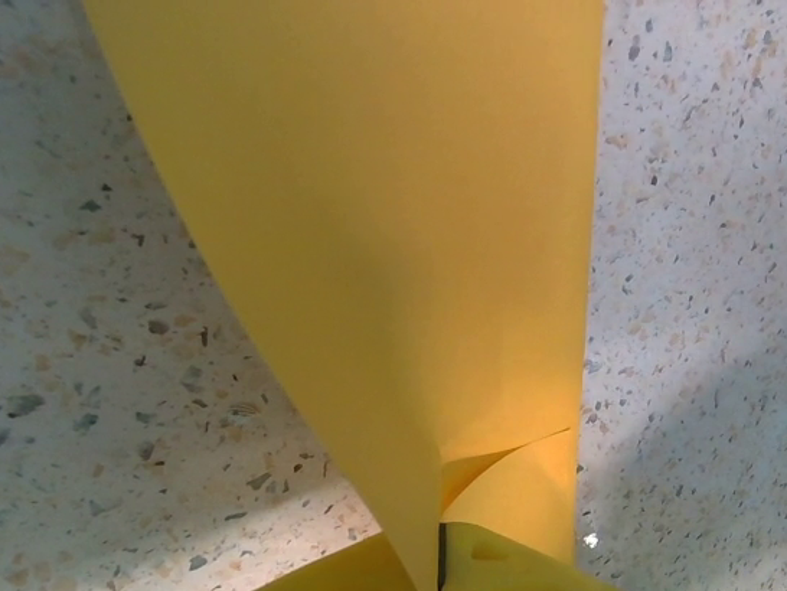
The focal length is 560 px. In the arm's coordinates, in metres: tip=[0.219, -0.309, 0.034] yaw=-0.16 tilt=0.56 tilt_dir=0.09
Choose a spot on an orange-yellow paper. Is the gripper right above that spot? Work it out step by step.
Orange-yellow paper: at (376, 162)
Spot straight below the gripper: (386, 490)
Error right in the image ≈ 0.001 m
Error up in the image ≈ 0.061 m
Image right, in the arm's axes = (cos(yaw), sin(yaw)) = (cos(-0.16), sin(-0.16)) = (0.987, -0.159)
Image up, in the arm's axes = (-sin(yaw), cos(yaw)) = (0.159, 0.987)
Move = error right × image right + error up × image up = 0.001 × (0.987, -0.159) + 0.061 × (0.159, 0.987) = (0.011, 0.060) m
Goal = tip + move = (0.219, -0.309) + (0.011, 0.060) = (0.230, -0.249) m
Distance to move = √(0.011² + 0.060²) = 0.061 m
Lined up (within 0.02 m)? 0.061 ≥ 0.02, so no
